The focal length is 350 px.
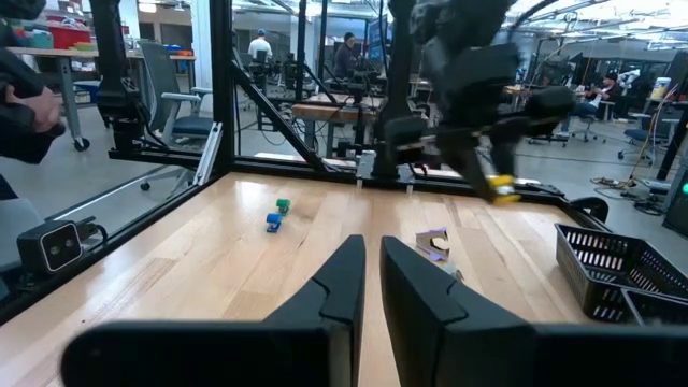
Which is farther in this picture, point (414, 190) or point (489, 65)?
point (414, 190)

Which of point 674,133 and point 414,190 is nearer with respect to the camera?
point 414,190

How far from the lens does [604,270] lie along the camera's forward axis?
47.8 centimetres

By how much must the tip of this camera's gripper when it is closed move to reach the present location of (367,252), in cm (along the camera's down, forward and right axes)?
(6.4, 37.8, 2.5)

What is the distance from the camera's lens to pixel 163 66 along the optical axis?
7.748 ft

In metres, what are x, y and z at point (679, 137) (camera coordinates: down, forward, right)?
(-0.564, 3.474, 3.399)

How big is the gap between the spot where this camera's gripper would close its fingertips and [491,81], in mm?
281

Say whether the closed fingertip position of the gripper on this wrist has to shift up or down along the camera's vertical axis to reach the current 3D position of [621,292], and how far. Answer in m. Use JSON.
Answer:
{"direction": "down", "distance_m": 0.082}

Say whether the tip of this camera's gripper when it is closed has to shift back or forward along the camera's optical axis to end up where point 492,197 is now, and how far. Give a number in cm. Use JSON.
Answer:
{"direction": "forward", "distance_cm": 22.9}

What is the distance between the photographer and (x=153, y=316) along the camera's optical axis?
0.34 meters

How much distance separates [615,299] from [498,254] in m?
0.16

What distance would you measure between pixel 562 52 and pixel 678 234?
8.034 ft

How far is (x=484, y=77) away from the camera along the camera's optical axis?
328 millimetres

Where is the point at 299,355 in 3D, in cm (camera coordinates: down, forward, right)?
(1.6, 3.4, -0.4)

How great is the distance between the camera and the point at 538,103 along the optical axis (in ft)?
1.13

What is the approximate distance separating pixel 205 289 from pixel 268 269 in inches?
3.01

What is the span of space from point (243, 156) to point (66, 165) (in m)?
2.95

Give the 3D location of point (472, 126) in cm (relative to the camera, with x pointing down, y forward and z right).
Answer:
(-6.6, 34.5, 13.0)

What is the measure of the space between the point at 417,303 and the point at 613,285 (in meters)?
0.39

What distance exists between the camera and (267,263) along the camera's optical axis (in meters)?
0.44

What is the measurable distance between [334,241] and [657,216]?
3864 mm

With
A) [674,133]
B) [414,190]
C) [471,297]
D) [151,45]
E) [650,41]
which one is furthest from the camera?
[650,41]

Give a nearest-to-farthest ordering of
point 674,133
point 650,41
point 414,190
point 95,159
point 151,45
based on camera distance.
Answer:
point 414,190
point 151,45
point 95,159
point 674,133
point 650,41

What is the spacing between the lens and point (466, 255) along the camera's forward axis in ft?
1.64

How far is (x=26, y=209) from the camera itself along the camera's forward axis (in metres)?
0.40

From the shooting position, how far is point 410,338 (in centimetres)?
7.8

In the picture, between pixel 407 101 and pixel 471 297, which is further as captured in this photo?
pixel 407 101
